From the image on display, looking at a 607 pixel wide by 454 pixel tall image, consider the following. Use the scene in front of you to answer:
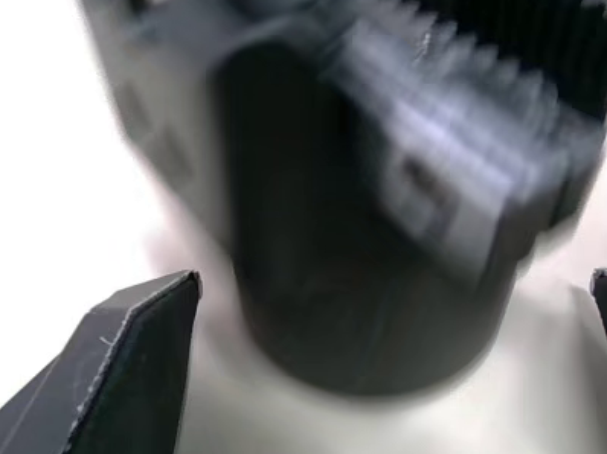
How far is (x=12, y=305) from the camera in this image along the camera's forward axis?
11.2cm

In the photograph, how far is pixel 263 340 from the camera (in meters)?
0.101

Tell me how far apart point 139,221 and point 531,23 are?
85 mm

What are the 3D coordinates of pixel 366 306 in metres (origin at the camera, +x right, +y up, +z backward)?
(0.009, -0.011, -0.081)

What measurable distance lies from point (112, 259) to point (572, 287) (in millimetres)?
86

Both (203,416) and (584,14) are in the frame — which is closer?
(584,14)

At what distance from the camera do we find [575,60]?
6.2 cm

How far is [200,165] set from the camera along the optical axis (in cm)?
7.3

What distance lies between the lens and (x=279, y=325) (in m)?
0.093

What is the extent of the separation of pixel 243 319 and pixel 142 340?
34 millimetres

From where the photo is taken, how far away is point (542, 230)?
54 mm

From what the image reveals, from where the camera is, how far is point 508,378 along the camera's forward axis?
3.83 inches

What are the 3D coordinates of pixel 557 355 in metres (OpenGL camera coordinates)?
(0.043, -0.022, -0.099)

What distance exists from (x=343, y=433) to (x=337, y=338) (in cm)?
1.7

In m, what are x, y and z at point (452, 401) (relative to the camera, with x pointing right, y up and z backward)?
(0.024, -0.028, -0.096)

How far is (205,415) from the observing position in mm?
97

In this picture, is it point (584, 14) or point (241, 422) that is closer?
point (584, 14)

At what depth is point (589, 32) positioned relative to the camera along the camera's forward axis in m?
0.059

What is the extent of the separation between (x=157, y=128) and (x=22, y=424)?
37 millimetres
